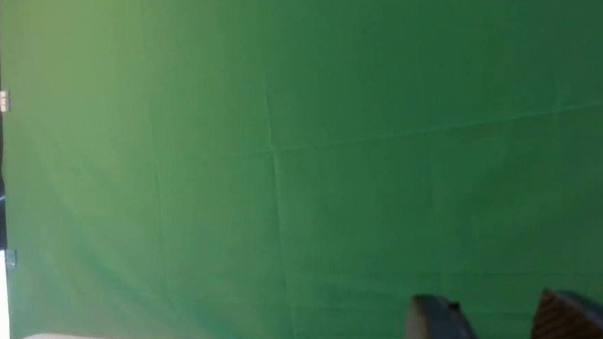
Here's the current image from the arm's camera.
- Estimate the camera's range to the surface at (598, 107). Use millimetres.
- around 630 millimetres
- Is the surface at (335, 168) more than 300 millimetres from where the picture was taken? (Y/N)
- Y
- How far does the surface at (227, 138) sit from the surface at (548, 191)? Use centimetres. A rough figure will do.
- around 39 centimetres
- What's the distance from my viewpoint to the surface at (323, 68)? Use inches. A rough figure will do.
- around 29 inches
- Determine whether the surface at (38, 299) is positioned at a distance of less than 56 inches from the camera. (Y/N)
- Y
